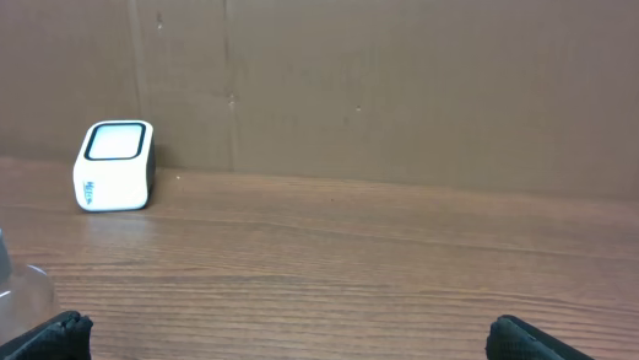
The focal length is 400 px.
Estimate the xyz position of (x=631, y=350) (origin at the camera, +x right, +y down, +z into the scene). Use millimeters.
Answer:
(260, 143, 342)

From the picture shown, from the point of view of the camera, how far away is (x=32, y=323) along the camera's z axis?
182 millimetres

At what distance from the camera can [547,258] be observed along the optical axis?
1.512ft

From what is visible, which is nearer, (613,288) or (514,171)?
(613,288)

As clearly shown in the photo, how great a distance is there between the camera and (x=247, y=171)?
2.118 feet

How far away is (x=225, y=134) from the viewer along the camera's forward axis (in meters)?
0.622

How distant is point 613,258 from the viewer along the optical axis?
469 millimetres

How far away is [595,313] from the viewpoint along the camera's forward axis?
1.249 ft

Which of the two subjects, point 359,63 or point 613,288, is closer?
point 613,288

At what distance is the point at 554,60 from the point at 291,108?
0.365 m

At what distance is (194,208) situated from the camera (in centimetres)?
52.6

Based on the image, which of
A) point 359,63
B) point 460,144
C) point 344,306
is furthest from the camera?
point 460,144

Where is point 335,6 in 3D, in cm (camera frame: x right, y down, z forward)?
(2.1, -23.2, 53.8)

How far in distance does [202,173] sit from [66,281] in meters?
0.284

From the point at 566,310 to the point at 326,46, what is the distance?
42.0 centimetres

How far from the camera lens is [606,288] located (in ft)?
1.370

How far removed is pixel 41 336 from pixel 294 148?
55.8 cm

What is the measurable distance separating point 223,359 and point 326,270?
0.146 meters

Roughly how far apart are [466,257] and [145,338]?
1.116ft

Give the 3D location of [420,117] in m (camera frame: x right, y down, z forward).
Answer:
(0.146, -0.091, 0.591)

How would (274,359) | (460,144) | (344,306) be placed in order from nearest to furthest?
(274,359), (344,306), (460,144)

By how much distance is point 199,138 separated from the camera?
62.8cm

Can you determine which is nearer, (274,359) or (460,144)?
(274,359)
